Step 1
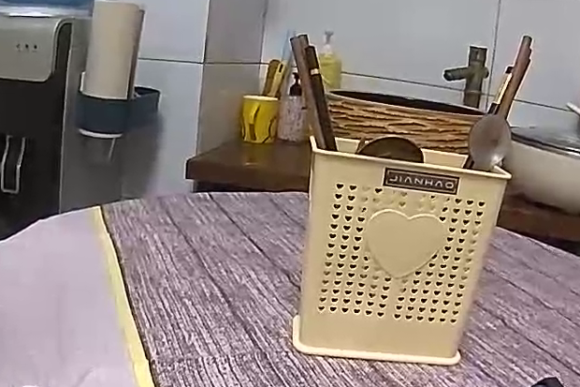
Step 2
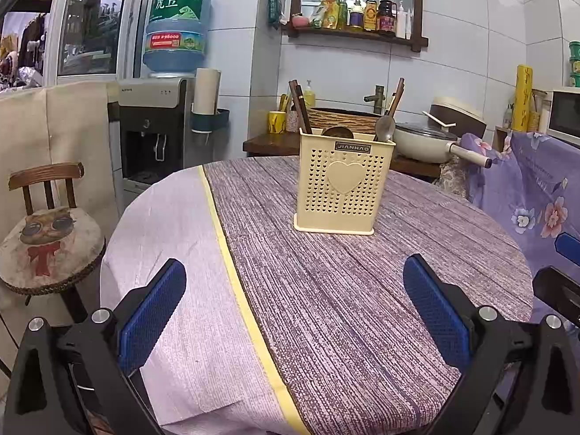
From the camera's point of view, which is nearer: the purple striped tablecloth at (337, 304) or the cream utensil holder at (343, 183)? purple striped tablecloth
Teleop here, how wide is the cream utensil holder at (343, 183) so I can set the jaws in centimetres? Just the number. 13.1
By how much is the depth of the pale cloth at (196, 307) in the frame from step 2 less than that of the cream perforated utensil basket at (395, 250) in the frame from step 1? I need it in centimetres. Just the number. 15.4
